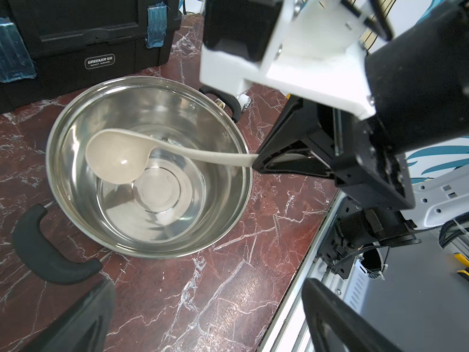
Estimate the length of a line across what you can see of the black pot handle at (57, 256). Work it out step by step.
Actual size ≈ 7.7 cm
Endpoints: (21, 217), (80, 282)
Apparent size = √((80 - 21)² + (282 - 217)²) = 88 px
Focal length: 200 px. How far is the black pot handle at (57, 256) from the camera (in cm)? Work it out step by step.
Distance = focal length · actual size / apparent size = 200 · 7.7 / 88 = 17.5 cm
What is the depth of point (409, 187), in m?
0.117
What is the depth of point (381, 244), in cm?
36.3
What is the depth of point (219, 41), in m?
0.092
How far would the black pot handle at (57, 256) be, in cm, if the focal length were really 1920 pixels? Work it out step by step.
Distance = focal length · actual size / apparent size = 1920 · 7.7 / 88 = 168.0 cm
